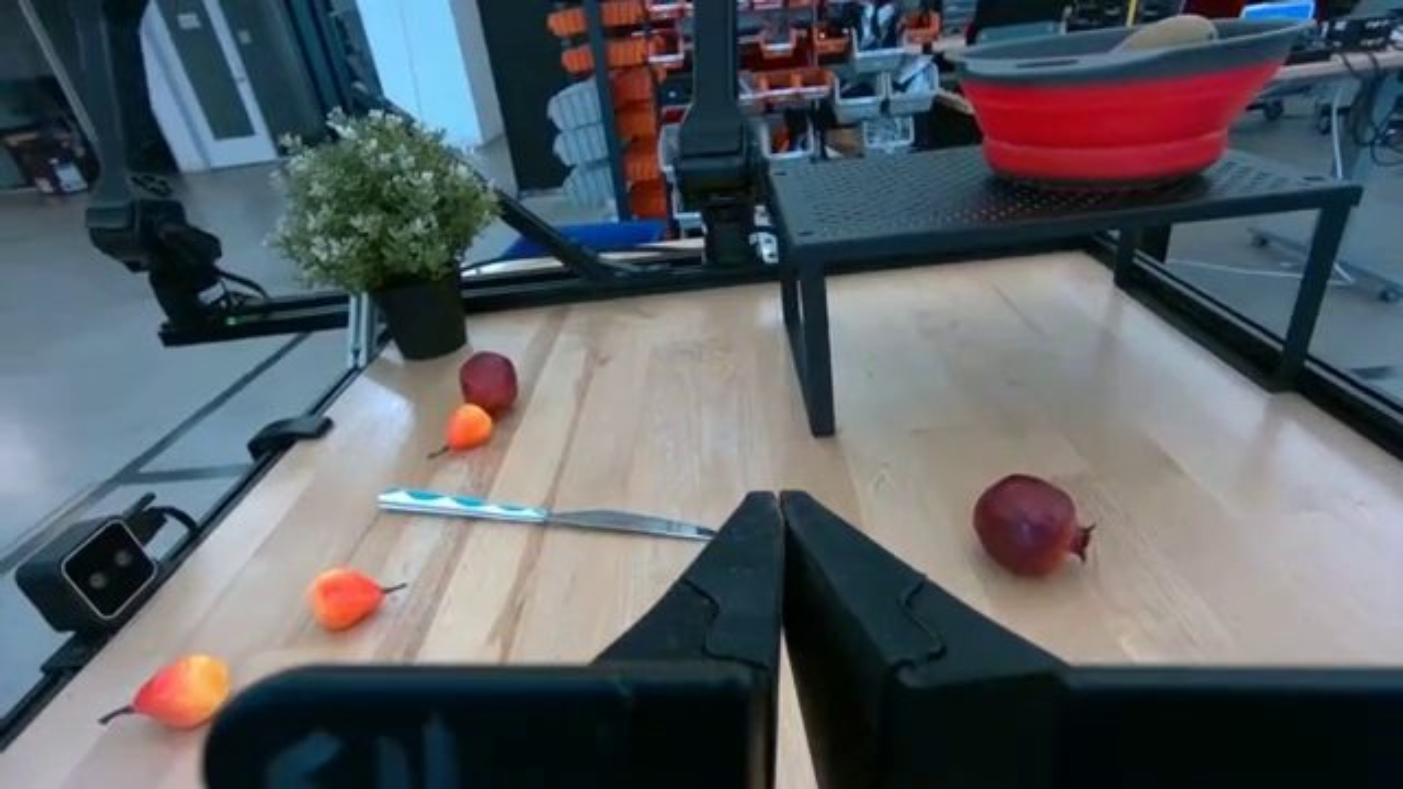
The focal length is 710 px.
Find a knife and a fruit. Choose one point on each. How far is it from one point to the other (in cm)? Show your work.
Knife: at (402, 500), depth ≈ 45.3 cm
Fruit: at (183, 693), depth ≈ 31.8 cm
Gap across the image ≈ 8.1 cm
Depth gap = 45.3 − 31.8 = 13.5 cm
Distance = √(gap across the image² + depth gap²) = √(8.1² + 13.5²) = 15.7 cm
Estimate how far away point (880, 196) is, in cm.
48.6
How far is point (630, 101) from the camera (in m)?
2.726
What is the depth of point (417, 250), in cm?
57.9
